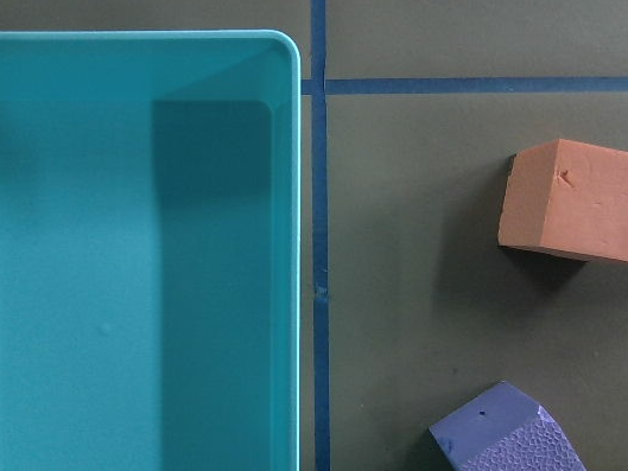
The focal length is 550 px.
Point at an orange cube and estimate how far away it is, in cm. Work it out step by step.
Pixel: (571, 198)
Opposite edges: (566, 257), (587, 145)
Size in the image = √((587 - 566)² + (257 - 145)²) = 114 px
True size ≈ 6.3 cm
Distance from the camera = focal length × true size / size in the image = 550 × 6.3 / 114 = 30.4 cm
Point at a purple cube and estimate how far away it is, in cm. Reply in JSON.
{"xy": [508, 450], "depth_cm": 30.9}
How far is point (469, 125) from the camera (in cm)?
36.2
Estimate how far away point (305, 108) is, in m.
0.362
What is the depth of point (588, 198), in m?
0.305
